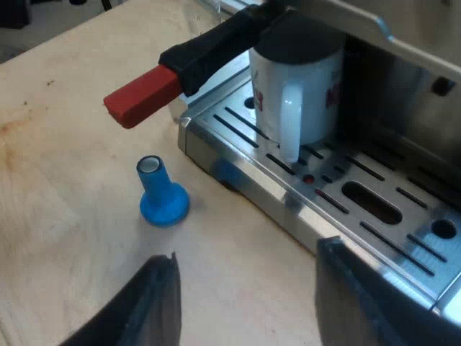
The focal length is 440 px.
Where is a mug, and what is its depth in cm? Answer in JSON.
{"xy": [297, 86], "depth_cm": 34.8}
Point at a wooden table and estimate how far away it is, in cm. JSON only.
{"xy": [65, 181], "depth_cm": 49.7}
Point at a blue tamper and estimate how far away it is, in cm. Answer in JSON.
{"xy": [162, 193], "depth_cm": 42.3}
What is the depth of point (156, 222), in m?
0.438
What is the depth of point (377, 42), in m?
0.230
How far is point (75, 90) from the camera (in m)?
0.598
